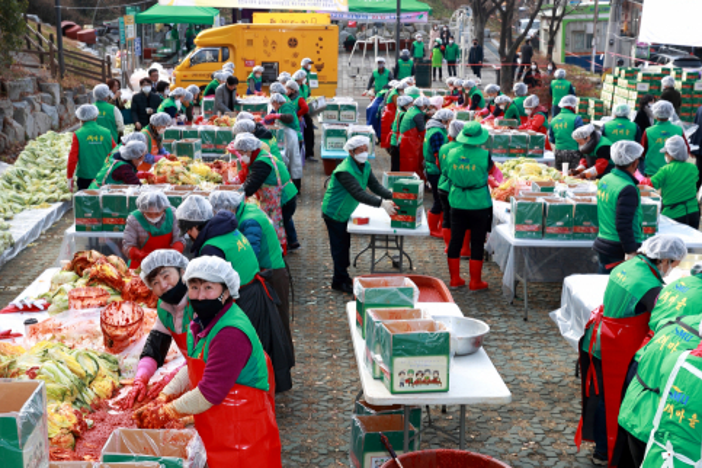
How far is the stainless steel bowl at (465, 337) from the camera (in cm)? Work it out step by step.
Opposite edges: (434, 316), (489, 331)
Physical span ≈ 39.1 cm
Span in pixels = √((489 - 434)² + (331 - 316)²) = 57 px
Focal length ≈ 780 px
Depth = focal length · physical span / span in pixels = 780 · 39.1 / 57 = 535.1 cm
